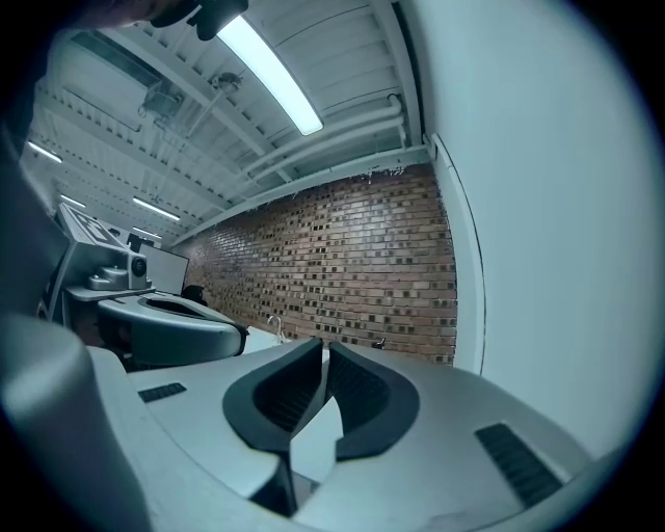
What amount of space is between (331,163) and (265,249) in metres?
1.402

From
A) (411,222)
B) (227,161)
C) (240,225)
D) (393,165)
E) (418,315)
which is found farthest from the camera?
(240,225)

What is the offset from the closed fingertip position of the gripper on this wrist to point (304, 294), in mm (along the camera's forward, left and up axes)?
(1251, 209, -209)

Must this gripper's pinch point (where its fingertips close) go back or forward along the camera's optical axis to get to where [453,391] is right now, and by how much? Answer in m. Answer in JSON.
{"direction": "back", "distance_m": 0.063}

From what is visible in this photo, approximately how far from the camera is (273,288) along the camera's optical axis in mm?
1544

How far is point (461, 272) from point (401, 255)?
424 millimetres

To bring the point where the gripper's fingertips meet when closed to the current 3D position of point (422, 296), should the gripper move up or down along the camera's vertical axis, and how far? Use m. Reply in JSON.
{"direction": "down", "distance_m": 0.159}

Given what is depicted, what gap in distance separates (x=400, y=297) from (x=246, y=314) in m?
1.593

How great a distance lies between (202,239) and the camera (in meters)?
3.030

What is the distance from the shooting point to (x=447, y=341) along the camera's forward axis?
79.7 centimetres

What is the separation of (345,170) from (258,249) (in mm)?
1360

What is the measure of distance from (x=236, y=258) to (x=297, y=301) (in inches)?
50.96

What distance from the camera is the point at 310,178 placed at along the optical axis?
5.220 ft

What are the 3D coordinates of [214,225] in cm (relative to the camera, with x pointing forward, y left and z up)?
(284.9, 243.3, 82.5)

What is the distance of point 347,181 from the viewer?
150.8 centimetres

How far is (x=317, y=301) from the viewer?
4.211ft

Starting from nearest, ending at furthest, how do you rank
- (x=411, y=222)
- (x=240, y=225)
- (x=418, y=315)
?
(x=418, y=315) → (x=411, y=222) → (x=240, y=225)

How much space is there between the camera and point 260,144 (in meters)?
1.458

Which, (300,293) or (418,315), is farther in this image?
(300,293)

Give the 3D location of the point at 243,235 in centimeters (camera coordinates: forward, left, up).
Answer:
(211.7, 125.6, 43.3)

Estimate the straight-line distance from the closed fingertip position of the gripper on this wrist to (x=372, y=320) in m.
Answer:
1.052

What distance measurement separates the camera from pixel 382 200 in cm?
127.3

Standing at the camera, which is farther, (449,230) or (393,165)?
(393,165)

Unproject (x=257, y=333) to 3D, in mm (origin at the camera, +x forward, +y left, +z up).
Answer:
(1422, 723, -683)

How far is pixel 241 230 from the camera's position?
2.188 meters

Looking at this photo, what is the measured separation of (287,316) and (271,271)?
524 millimetres

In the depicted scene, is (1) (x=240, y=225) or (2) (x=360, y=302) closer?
(2) (x=360, y=302)
